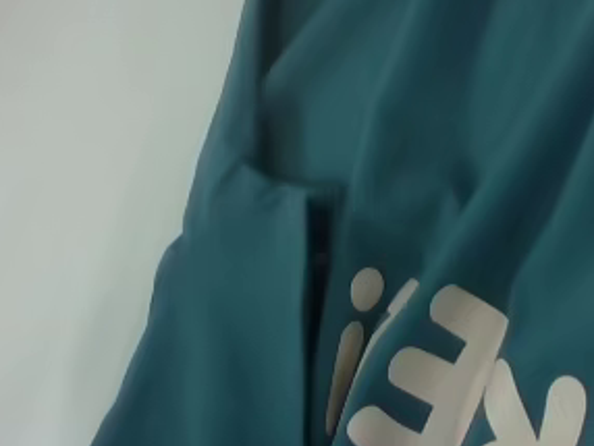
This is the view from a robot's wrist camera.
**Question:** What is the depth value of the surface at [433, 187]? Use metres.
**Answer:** approx. 0.369 m

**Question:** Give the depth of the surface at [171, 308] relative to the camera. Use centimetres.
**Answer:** approx. 45.4 cm

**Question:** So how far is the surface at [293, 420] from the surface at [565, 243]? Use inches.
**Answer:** approx. 4.0 in

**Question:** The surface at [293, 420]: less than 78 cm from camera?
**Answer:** yes

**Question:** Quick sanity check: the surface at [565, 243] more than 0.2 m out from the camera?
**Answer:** yes

